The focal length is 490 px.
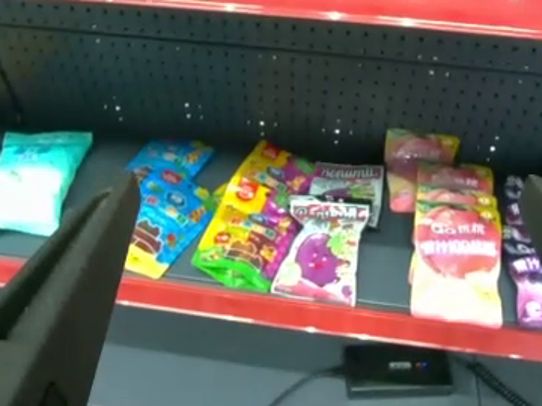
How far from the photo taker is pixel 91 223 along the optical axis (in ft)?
0.37

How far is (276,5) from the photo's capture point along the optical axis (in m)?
0.33

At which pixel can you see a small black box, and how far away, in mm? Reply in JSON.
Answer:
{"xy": [395, 369], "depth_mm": 904}

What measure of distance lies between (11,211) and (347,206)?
0.45m

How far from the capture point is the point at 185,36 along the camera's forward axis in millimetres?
708

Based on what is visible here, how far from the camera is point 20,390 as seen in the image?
2.98 inches

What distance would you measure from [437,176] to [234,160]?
308mm

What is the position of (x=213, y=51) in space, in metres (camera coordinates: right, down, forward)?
(-0.080, -0.213, 0.715)

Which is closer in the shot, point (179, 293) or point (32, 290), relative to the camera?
point (32, 290)

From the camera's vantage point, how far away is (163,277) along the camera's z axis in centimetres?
63.7

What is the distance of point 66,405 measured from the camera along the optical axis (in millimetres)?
91

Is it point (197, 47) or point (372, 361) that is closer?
point (197, 47)

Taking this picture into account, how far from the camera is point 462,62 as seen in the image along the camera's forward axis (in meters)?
0.66

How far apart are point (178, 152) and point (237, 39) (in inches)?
7.46

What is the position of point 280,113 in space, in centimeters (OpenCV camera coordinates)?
(1.7, -13.6, 77.0)

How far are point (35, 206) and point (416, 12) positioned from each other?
0.58m

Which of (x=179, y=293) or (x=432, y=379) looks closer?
(x=179, y=293)

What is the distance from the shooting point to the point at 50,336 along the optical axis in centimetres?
8.6
